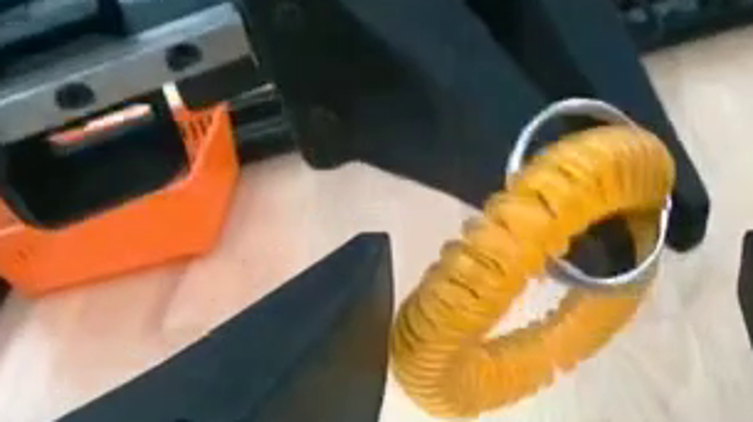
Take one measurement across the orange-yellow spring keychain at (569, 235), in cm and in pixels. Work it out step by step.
Physical span ≈ 4.7 cm
Edges: (443, 416), (642, 131)
Apparent span = √((642 − 443)² + (416 − 131)²) = 348 px
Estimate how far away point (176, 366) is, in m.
0.069
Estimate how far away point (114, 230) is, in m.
0.467
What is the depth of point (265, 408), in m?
0.063
